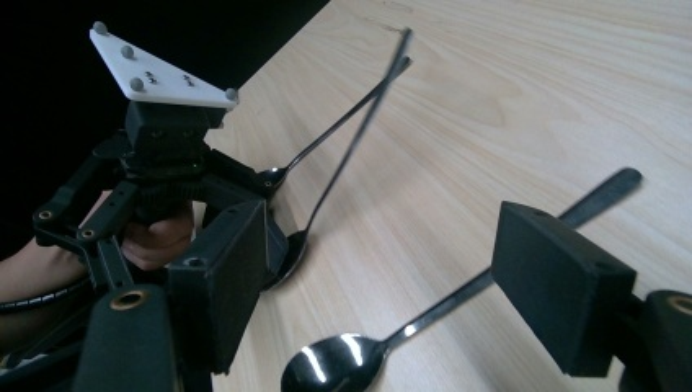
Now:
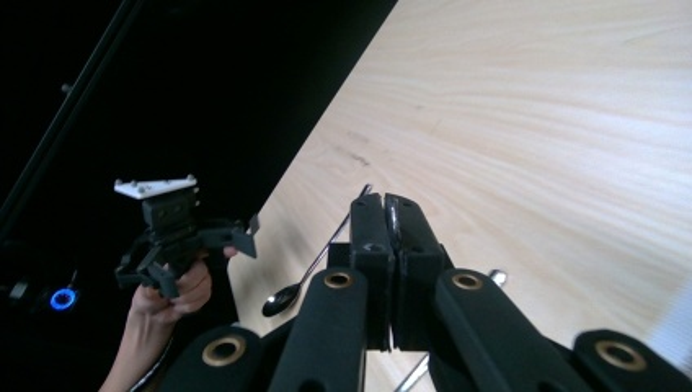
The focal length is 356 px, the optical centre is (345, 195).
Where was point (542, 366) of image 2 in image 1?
on the gripper
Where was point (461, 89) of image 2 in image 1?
out of view
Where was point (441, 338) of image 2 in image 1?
on the gripper
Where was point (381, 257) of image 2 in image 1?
on the gripper
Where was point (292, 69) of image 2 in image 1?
out of view
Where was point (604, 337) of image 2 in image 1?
on the gripper
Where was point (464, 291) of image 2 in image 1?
on the gripper
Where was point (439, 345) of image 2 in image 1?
on the gripper
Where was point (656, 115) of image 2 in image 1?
out of view
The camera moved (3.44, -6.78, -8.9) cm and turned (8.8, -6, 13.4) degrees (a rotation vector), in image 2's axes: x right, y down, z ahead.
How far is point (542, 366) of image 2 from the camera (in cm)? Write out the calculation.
In image 1: it moves with the camera, so can't triangulate
Depth by eye ≈ 4.9 cm
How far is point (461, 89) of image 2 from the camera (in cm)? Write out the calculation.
In image 1: out of view, so can't triangulate
Depth by eye ≈ 34.6 cm
